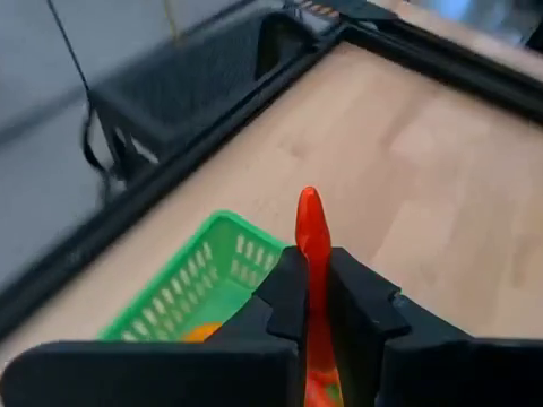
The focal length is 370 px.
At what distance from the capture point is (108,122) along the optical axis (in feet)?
2.607

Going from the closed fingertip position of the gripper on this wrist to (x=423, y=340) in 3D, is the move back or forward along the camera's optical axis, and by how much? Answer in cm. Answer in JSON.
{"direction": "back", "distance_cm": 5.3}

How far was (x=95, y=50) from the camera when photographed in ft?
5.983

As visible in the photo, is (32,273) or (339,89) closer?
(32,273)

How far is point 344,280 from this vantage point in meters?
0.081

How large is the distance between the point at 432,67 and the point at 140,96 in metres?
0.577

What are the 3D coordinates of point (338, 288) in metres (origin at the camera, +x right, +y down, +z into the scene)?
(0.015, 0.019, 0.082)

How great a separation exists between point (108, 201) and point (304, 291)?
0.728ft

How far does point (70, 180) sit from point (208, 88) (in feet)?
2.661

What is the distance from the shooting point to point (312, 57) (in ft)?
1.345

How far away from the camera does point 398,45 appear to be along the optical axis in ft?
1.472

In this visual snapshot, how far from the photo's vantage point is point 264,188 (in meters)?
0.306

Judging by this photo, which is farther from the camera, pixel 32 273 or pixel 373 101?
pixel 373 101

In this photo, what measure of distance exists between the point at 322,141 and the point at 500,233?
17.4 centimetres

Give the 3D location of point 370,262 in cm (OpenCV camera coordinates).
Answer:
(7.5, 4.5, 27.4)

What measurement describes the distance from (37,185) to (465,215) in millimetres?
1405

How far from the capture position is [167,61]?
852mm

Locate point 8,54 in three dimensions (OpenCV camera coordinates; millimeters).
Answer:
(-1233, -698, 1736)

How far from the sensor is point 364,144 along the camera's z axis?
1.160 feet

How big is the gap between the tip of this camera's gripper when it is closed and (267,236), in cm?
10.1

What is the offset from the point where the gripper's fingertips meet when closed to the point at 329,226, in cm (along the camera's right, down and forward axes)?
(3.4, -0.2, 18.1)

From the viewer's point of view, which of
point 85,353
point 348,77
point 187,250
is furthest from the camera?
point 348,77

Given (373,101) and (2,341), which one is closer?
(2,341)

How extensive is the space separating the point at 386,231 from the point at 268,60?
0.269m

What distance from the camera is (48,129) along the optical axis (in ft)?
4.838

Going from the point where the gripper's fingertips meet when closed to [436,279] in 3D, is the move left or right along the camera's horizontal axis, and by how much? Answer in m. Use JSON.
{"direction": "right", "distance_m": 0.111}

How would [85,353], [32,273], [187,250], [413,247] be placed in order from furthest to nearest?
[413,247] → [32,273] → [187,250] → [85,353]
